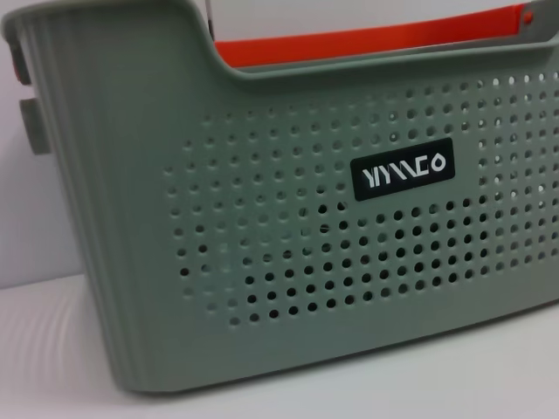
Q: Give me the direct distance from the spot at x=32, y=349 to the spot at x=133, y=86.
A) 0.216 m
B) 0.114 m
A: A)
Q: Which is nearer to the camera, would you say: the spot at x=450, y=214 or the spot at x=278, y=83?
A) the spot at x=278, y=83
B) the spot at x=450, y=214
A: A)
Q: What distance is the spot at x=341, y=373 from the camera at?
A) 0.042 m
B) 0.151 m
C) 0.080 m
D) 0.286 m
A: D)
Q: Looking at this photo, what's the depth of the spot at x=133, y=86?
A) 0.229 m
B) 0.123 m
A: A)
Q: How much distance separates the camera from the spot at x=24, y=27?
A) 0.106 m
B) 0.225 m
C) 0.478 m
D) 1.016 m
A: B)
Q: Depth of the spot at x=32, y=349 from the viewer?
A) 0.075 m
B) 0.164 m
C) 0.355 m
D) 0.771 m
A: C)
Q: Tell me the distance between the camera and the spot at x=555, y=85.
A) 0.584 m
B) 0.293 m
C) 2.308 m
D) 1.161 m
A: B)
